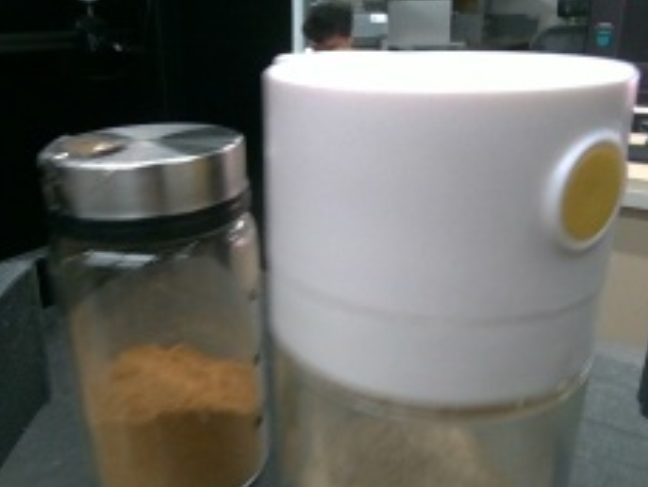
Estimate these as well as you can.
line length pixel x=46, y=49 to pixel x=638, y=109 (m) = 1.55
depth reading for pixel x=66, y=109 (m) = 1.45
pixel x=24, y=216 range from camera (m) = 1.40
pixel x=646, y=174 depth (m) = 1.51
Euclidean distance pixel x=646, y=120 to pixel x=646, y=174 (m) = 0.33
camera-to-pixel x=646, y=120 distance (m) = 1.76
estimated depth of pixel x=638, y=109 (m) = 1.76
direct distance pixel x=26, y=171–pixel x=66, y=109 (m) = 0.18
